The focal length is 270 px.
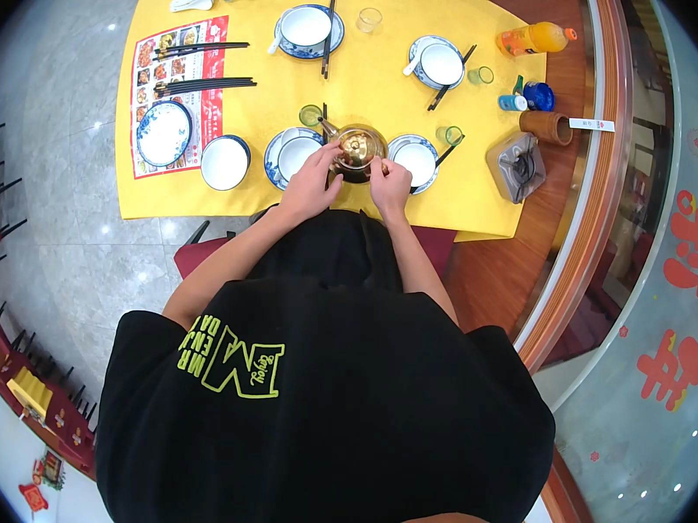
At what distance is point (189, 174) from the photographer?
0.583 m

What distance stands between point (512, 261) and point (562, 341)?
67.3 cm

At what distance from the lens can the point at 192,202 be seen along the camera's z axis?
2.035ft

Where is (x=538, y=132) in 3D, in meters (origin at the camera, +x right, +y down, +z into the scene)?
(0.567, -0.392, 0.583)

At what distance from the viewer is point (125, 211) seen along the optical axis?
1.889 ft

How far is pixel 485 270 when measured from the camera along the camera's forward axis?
0.998m

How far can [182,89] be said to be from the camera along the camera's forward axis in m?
0.471

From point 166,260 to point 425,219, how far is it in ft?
5.157

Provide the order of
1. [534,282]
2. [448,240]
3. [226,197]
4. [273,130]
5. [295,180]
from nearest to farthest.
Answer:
[295,180] < [273,130] < [226,197] < [534,282] < [448,240]

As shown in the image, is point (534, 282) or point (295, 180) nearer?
point (295, 180)

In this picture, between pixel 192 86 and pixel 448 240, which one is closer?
pixel 192 86

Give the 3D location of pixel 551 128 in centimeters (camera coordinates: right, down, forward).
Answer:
(56.4, -37.9, 51.9)

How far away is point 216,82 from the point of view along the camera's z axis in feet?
1.603

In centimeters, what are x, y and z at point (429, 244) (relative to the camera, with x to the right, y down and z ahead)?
(30.9, -6.5, 99.5)

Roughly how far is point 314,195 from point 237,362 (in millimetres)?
316

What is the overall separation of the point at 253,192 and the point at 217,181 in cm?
13.1

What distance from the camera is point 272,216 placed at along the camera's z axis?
16.74 inches

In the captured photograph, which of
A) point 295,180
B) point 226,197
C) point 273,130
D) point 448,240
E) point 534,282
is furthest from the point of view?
point 448,240

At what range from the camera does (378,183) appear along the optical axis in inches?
18.72

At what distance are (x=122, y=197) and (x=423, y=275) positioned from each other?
0.827 m

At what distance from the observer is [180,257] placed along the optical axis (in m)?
1.012

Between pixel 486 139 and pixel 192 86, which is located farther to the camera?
pixel 486 139

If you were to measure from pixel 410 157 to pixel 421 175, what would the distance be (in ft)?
0.189
